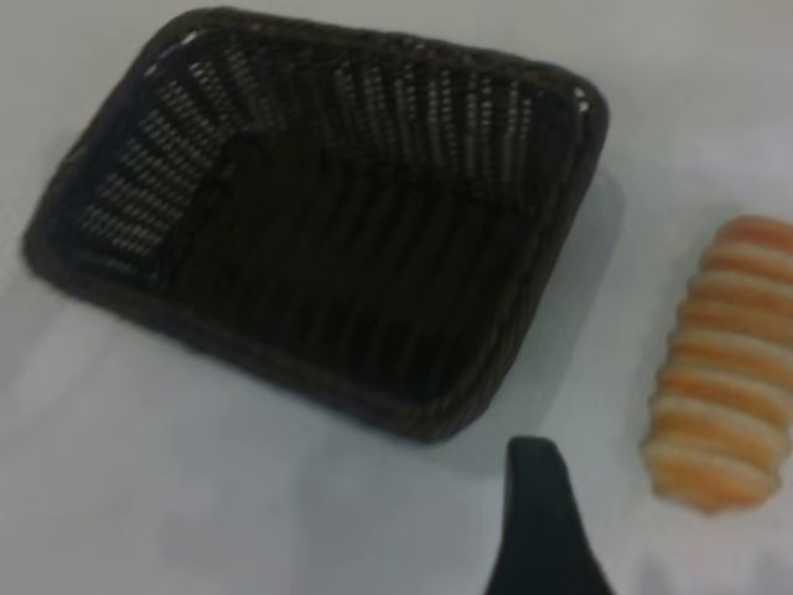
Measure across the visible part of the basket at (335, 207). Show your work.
Physical size ≈ 18.7 cm
Edges: (240, 366), (382, 33)
Size in the image = sqrt((382 - 240)^2 + (366 - 33)^2) = 362 px
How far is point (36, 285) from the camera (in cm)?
55.1
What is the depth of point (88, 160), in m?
0.44
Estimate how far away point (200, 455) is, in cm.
45.6
